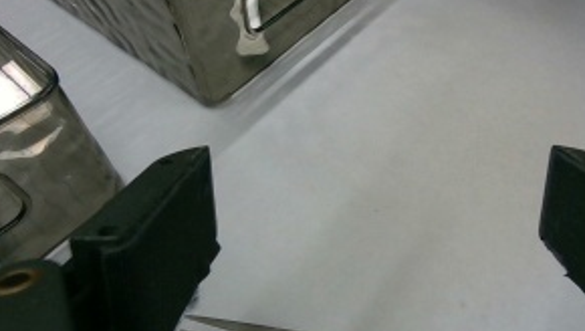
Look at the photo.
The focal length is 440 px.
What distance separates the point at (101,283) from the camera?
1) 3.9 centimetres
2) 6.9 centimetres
2)
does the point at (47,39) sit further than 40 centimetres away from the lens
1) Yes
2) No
2)
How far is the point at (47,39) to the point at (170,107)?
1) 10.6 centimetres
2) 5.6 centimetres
1)
